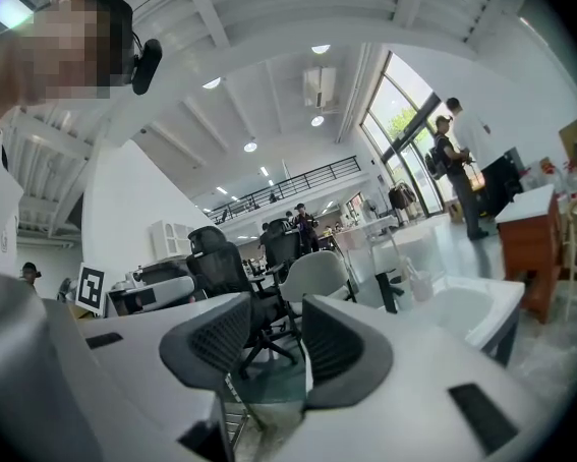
<question>Is the point at (294, 244) more distant from the camera than 4.2 metres?</question>
<answer>no</answer>
<question>Guess how far the point at (309, 112) is from the lens. Use m. Number only.</question>
<answer>5.54</answer>
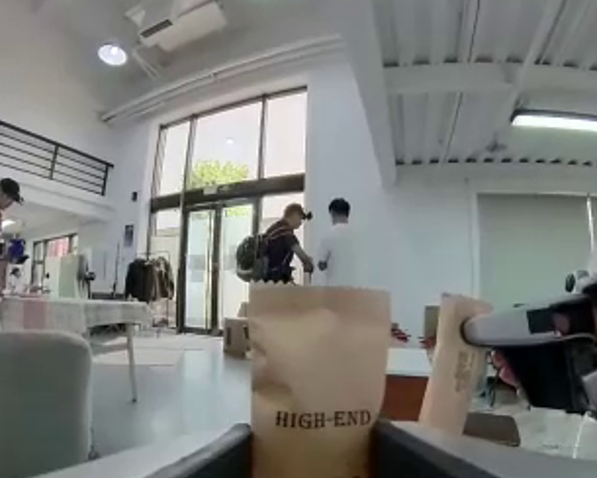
<question>Is the toothbrush packet seen at (316, 371) more distant from the camera than 0.04 metres?</question>
<answer>yes</answer>
<question>Guess how far the point at (94, 171) is from the lens. Use m. Number only.</question>
<answer>5.81</answer>
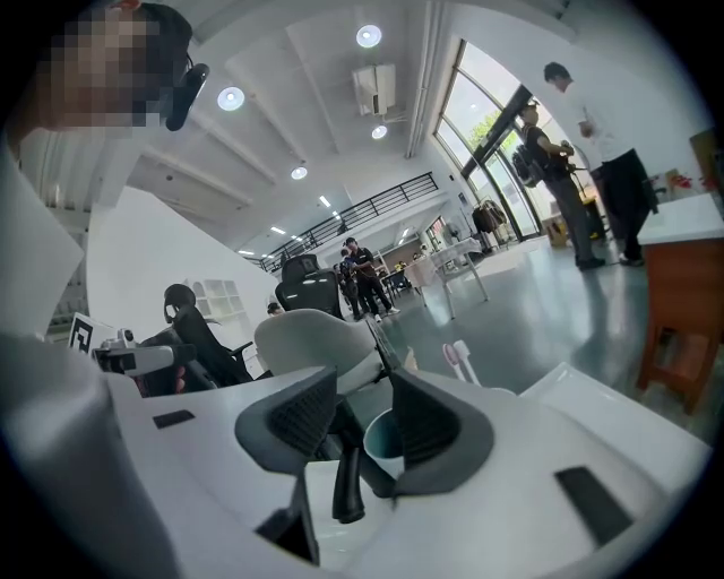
<question>Is the toothbrush heads seen at (456, 356) more distant from the camera than 0.3 metres?</question>
<answer>no</answer>
<question>Guess how far the light cup seen at (379, 435) is from the lens. Use m. Number only.</question>
<answer>0.16</answer>
